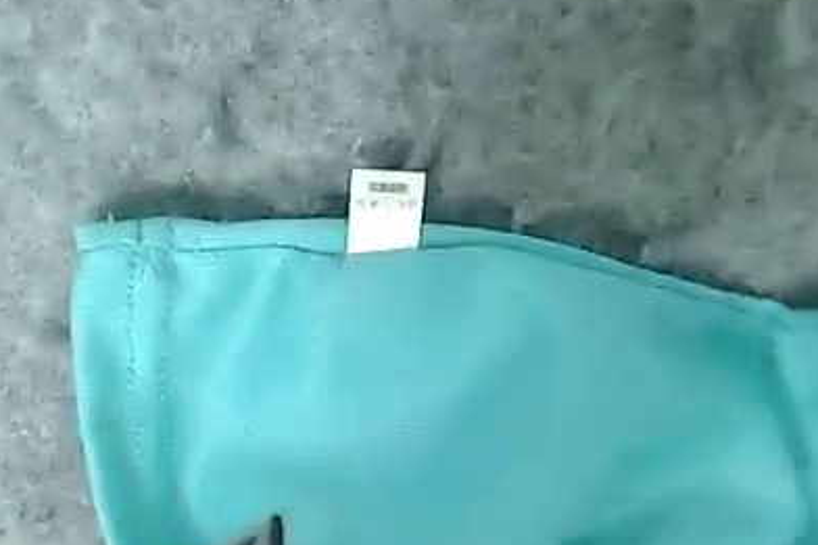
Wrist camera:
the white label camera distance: 17 cm
